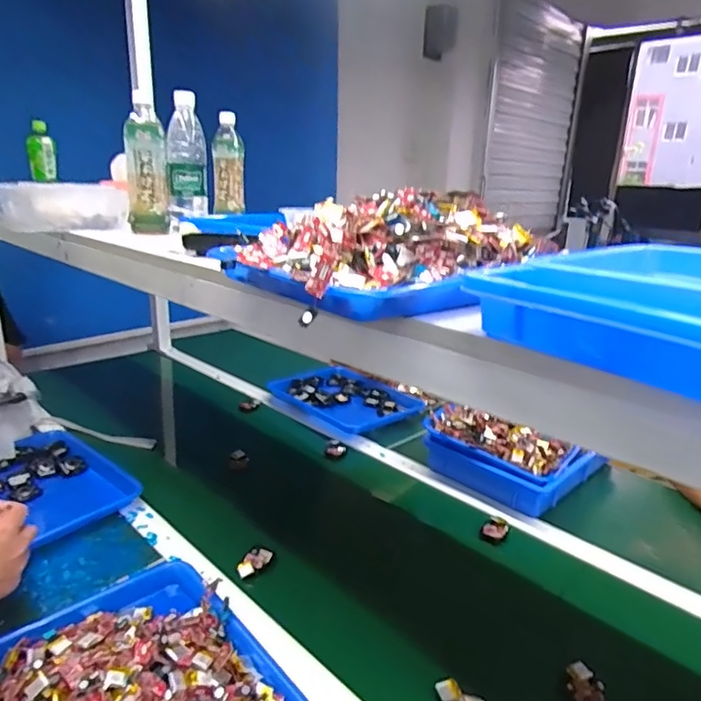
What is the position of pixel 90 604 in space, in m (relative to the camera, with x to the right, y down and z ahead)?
(-0.308, 0.301, 0.635)

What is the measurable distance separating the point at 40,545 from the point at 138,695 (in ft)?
1.164

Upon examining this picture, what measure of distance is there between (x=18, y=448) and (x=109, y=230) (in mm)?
418

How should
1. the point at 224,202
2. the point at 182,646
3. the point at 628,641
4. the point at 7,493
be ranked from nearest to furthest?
1. the point at 182,646
2. the point at 628,641
3. the point at 7,493
4. the point at 224,202

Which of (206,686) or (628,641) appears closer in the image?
(206,686)

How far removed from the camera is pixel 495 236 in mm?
486

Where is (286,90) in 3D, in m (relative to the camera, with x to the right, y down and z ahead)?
(-0.237, -0.961, 1.986)

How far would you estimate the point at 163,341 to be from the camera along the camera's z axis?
4.919ft

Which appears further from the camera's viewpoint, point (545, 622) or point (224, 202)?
point (224, 202)

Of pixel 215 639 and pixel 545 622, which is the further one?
pixel 545 622

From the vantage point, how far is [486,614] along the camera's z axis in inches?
29.87

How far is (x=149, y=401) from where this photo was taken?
1531 millimetres

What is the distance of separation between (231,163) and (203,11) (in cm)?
81.9

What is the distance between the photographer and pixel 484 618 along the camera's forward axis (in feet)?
2.477

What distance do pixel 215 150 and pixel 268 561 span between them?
29.61 inches

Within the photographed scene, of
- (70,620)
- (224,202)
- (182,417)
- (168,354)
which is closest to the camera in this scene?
(70,620)

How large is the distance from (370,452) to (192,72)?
49.65 inches

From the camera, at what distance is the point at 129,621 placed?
594 millimetres

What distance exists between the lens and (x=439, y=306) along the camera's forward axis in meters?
0.407

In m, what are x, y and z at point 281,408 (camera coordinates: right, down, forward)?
(-0.154, 0.129, 1.189)

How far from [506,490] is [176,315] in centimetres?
124.9

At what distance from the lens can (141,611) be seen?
0.636 m

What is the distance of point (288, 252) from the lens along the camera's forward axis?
0.444 meters
